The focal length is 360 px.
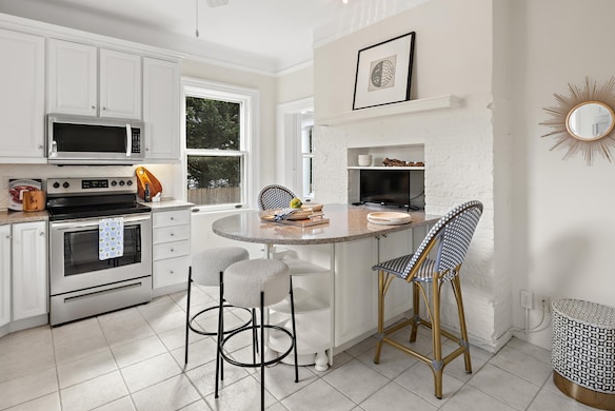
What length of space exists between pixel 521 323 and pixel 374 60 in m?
2.51

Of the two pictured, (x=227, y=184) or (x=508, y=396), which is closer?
(x=508, y=396)

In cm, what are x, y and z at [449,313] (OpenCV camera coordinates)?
(113, 86, 282)

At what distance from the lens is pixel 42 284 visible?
298 cm

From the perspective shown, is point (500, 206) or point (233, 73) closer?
point (500, 206)

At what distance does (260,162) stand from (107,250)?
2.25 metres

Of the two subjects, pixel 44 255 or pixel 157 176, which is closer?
pixel 44 255

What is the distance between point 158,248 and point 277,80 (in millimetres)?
2797

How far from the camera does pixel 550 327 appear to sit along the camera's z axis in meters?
2.51

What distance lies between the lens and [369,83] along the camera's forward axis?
10.8 ft

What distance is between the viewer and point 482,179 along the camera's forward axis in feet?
8.35

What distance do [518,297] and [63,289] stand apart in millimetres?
3670

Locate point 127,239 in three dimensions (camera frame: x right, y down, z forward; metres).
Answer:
(-1.66, 0.32, 3.37)

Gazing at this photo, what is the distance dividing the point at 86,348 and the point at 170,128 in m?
2.24

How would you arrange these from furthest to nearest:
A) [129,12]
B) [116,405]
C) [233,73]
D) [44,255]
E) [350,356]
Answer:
[233,73] > [129,12] > [44,255] > [350,356] > [116,405]

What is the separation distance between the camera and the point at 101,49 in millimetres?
3377

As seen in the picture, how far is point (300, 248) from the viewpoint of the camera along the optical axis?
2.48 meters

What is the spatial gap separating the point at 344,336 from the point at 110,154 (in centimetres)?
276

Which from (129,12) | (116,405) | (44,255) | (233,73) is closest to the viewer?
(116,405)

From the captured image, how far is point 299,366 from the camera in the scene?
2336 mm

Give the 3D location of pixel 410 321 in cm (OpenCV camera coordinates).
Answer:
(74, 84, 256)

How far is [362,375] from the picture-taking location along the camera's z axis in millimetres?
2237

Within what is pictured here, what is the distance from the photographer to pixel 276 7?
3.37 m
